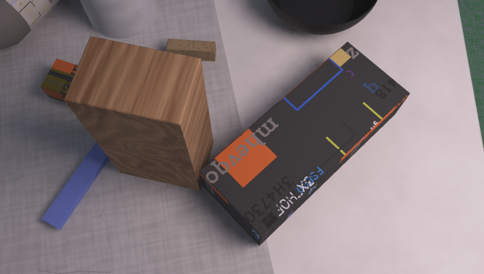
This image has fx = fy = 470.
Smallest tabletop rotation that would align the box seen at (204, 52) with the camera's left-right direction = 4°
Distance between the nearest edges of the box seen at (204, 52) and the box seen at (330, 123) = 0.097 m
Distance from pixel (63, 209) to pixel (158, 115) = 0.194 m
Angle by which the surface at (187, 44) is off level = 0°
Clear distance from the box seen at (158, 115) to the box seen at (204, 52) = 0.085 m
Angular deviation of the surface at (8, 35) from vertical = 7°
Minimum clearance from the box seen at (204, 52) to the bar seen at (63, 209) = 0.093 m
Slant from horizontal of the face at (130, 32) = 90°
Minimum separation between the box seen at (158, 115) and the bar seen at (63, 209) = 0.007 m
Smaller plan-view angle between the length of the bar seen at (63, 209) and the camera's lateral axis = 61°
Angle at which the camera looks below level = 68°
